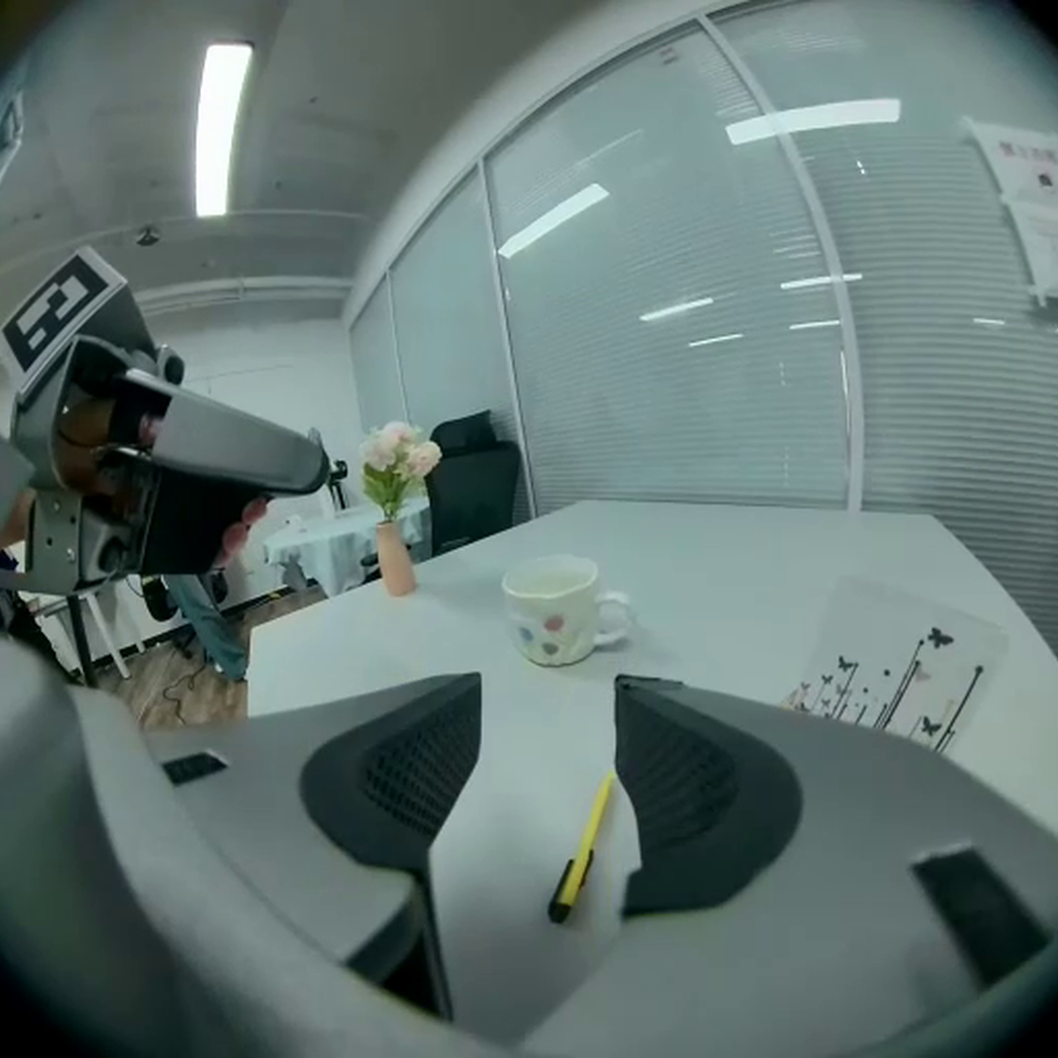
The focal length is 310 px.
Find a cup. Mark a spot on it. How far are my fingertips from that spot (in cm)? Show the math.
Where the fingertips would meet: at (524, 671), depth: about 10.7 cm
Cup: at (556, 608), depth: about 27.9 cm
Forward = object depth - fingertip depth = 27.9 - 10.7 = 17.2 cm
Right of the fingertips: about 1.9 cm
Down from the fingertips: about 2.4 cm
Total distance = sqrt(forward^2 + right^2 + down^2) = sqrt(17.2^2 + 1.9^2 + 2.4^2) = 17.5 cm
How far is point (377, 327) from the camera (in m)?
2.06
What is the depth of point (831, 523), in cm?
51.5
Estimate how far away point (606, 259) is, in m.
0.80
